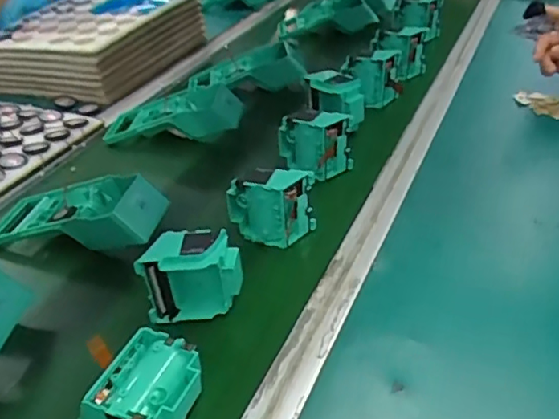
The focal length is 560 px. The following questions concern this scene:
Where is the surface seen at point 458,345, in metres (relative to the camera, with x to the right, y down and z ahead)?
(0.251, 0.191, 0.794)

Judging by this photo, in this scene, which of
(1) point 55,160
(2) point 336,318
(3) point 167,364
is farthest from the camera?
(1) point 55,160

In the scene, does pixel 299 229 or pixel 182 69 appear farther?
pixel 182 69

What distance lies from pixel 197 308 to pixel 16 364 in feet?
0.515

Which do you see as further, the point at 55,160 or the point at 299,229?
the point at 55,160

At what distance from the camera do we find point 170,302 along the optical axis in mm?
495

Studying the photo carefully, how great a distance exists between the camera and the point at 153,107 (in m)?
0.819

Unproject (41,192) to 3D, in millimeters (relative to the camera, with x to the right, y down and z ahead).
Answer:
(-280, -20, 665)

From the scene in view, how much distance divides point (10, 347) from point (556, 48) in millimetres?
749

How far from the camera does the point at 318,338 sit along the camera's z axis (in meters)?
0.468

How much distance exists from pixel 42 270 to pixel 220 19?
80.6 centimetres

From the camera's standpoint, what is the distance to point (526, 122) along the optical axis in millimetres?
770

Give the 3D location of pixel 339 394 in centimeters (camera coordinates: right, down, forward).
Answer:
(8.0, 24.7, 75.5)

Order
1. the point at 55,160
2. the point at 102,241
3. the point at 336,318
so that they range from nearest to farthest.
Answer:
1. the point at 336,318
2. the point at 102,241
3. the point at 55,160

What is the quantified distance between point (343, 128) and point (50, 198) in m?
0.343

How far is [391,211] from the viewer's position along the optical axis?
613 mm

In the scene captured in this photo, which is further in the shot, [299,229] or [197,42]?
[197,42]

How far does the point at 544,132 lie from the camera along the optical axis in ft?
2.493

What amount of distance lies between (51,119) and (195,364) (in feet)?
1.789

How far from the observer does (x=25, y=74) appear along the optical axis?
2.931 ft

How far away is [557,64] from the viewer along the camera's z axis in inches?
30.41

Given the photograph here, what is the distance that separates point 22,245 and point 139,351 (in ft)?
0.806

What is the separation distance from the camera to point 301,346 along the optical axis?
1.504 feet
